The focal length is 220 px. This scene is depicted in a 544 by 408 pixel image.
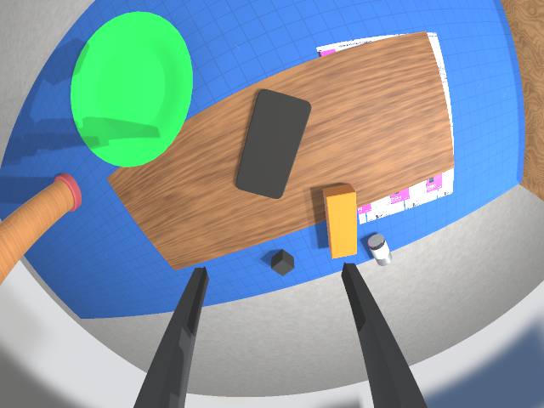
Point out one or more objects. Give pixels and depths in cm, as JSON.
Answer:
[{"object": "plate", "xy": [132, 88], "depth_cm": 26.8}, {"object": "block", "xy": [341, 220], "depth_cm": 33.7}, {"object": "battery", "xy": [379, 249], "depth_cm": 36.4}, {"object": "phone", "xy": [272, 143], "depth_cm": 30.7}]

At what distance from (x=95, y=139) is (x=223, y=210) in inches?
10.59

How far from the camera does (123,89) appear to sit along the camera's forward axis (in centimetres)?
26.8

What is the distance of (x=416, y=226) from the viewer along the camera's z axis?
0.38 metres

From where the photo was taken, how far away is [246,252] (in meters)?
0.42

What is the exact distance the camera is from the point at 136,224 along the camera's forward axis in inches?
15.64

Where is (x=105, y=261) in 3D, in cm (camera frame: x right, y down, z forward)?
(-43.8, 15.1, 46.2)

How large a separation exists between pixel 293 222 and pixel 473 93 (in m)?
0.41

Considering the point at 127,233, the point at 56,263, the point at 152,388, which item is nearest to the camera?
the point at 152,388

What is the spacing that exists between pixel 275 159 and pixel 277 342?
89.40 inches

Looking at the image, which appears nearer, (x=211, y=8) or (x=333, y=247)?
(x=211, y=8)

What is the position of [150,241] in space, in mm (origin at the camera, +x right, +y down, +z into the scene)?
(-253, 79, 415)

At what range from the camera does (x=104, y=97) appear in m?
0.27

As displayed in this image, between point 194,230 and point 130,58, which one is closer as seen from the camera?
point 130,58

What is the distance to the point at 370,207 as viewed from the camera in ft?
1.19

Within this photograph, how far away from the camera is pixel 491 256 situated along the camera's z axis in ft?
4.72

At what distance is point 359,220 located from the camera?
14.75 inches

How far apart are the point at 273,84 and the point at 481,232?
2.10 meters
